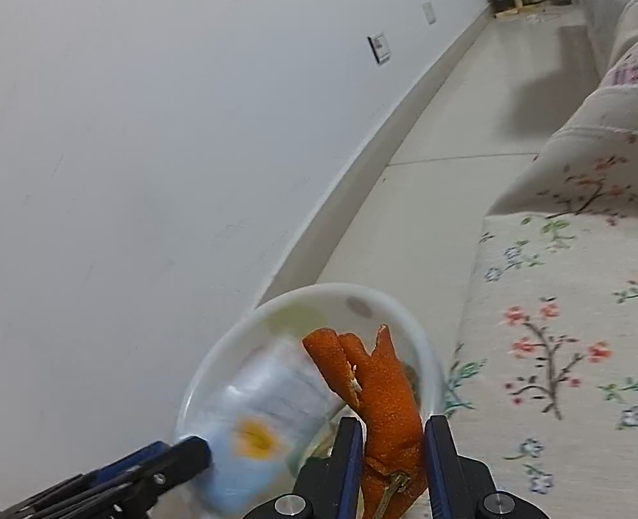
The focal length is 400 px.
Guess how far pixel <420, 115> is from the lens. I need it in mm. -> Pixel <420, 115> sits about 1201 millimeters away.
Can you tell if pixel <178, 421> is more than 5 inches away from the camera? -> Yes
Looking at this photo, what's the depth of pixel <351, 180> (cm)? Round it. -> It's roughly 92 centimeters from the lens.
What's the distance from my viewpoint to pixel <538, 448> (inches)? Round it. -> Around 5 inches.
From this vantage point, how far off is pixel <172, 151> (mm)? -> Looks like 589 millimeters.
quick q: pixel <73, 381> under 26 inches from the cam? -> Yes
